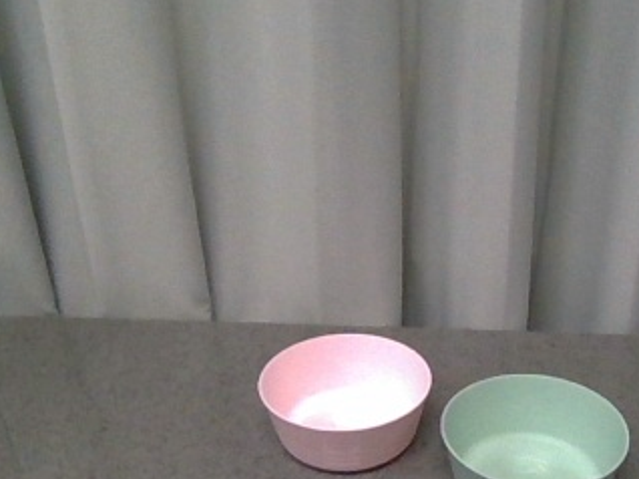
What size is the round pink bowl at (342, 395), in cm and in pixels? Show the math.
Actual size ≈ 11.2 cm
Opposite edges: (264, 402), (422, 402)
Size in pixels = 422 − 264 = 158 px
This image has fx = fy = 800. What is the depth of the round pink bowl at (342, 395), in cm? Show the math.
Depth = focal length × actual size ÷ size in pixels = 800 × 11.2 ÷ 158 = 56.7 cm
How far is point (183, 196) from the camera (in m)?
0.675
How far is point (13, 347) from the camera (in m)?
0.686
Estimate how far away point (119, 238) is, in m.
0.685
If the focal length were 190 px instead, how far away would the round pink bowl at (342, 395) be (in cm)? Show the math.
Depth = focal length × actual size ÷ size in pixels = 190 × 11.2 ÷ 158 = 13.5 cm
